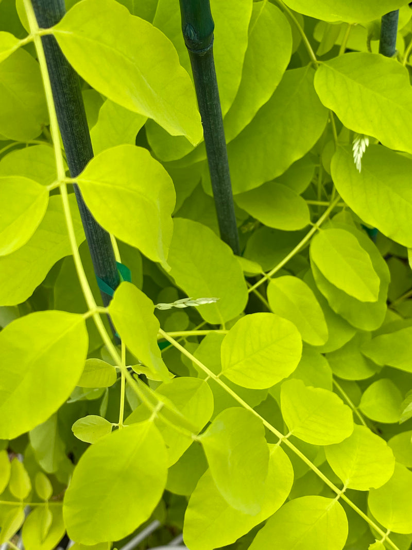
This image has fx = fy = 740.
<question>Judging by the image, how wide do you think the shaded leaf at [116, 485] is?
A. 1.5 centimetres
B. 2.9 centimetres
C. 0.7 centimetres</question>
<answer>B</answer>
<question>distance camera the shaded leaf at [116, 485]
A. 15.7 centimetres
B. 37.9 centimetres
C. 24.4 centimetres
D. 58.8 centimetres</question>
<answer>C</answer>
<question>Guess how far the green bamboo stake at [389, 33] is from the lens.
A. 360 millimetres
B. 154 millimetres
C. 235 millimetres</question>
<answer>A</answer>
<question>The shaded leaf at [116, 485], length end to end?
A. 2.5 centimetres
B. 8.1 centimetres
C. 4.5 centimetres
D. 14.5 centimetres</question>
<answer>C</answer>
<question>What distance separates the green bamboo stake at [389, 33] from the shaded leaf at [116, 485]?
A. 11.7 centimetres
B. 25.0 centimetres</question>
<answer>B</answer>
